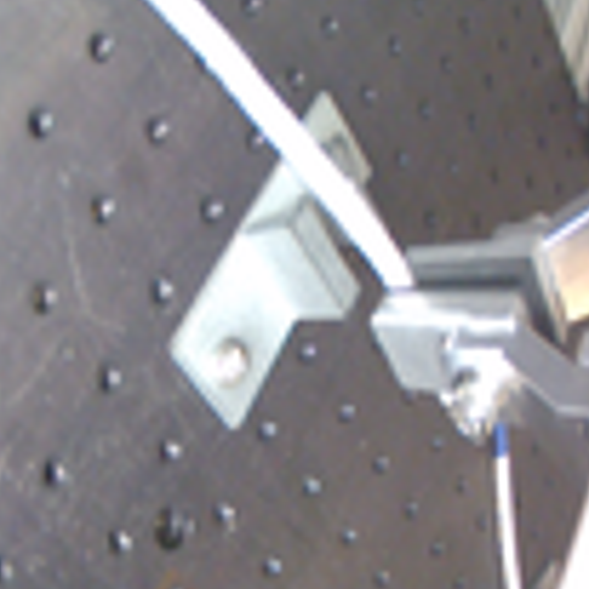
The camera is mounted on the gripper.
[request] depth from camera for the grey fixture clip at 265,288
I need it in centimeters. Digits only.
[reply] 19.0
[request] depth from camera for the surface at 363,317
I need it in centimeters. Digits only.
[reply] 22.1
[request] depth from camera for the surface at 94,283
I need it in centimeters. Digits only.
[reply] 15.8
[request] depth from camera for the surface at 180,128
I need it in centimeters. Digits only.
[reply] 17.5
